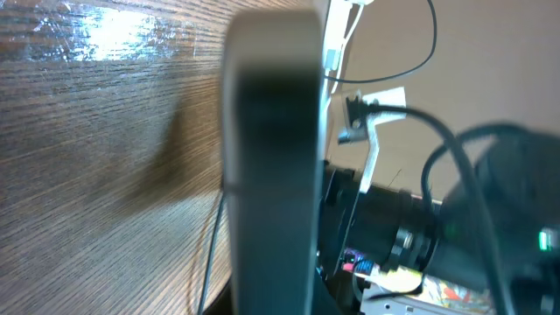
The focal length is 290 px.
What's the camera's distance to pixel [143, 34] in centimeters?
Depth: 11.8 centimeters.
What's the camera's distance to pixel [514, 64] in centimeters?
Depth: 72.7 centimeters.
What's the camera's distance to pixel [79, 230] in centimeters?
Depth: 11.2 centimeters.
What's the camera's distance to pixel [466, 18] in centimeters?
Depth: 71.9 centimeters.
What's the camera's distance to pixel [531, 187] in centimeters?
Depth: 13.5 centimeters.
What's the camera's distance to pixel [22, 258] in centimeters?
Depth: 9.4 centimeters.
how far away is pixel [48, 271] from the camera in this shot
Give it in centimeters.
Around 10.4 centimeters.
